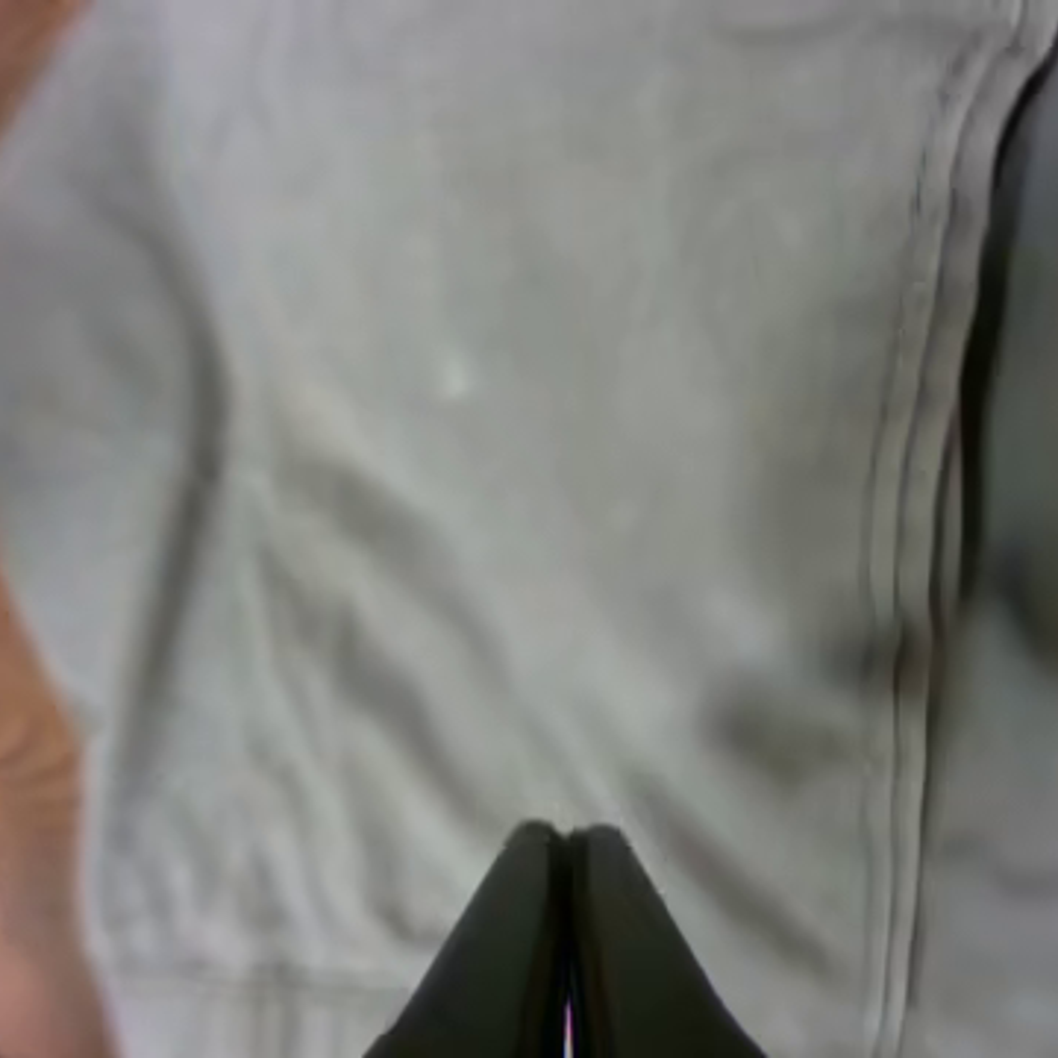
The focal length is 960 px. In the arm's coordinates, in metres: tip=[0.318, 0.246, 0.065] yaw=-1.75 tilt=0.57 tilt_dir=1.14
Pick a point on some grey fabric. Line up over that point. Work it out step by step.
Grey fabric: at (518, 442)
Where the gripper would land: (815, 621)
Offset right in the image ≈ -0.061 m
Offset up in the image ≈ 0.023 m
Image right, in the arm's axes = (cos(yaw), sin(yaw)) = (cos(-1.75), sin(-1.75)) = (-0.178, -0.984)
Image up, in the arm's axes = (-sin(yaw), cos(yaw)) = (0.984, -0.178)
Move = offset right × image right + offset up × image up = -0.061 × (-0.178, -0.984) + 0.023 × (0.984, -0.178) = (0.033, 0.056) m
New position = tip + move = (0.318, 0.246) + (0.033, 0.056) = (0.351, 0.302) m
Distance to move = √(0.033² + 0.056²) = 0.065 m
Lined up before moving (within 0.02 m)? 0.065 ≥ 0.02, so no
